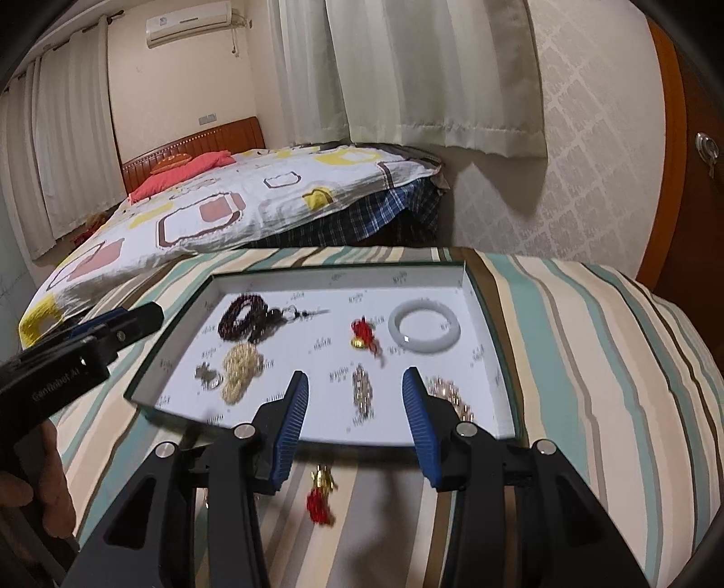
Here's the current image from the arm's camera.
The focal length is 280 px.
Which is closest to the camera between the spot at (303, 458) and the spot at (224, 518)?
The spot at (224, 518), I think.
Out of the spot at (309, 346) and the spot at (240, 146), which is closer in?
Pretty sure it's the spot at (309, 346).
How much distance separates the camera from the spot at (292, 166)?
About 34.0 inches.
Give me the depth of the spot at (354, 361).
9.7 inches or so.
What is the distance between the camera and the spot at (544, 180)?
The spot at (544, 180) sits about 22.0 inches away.
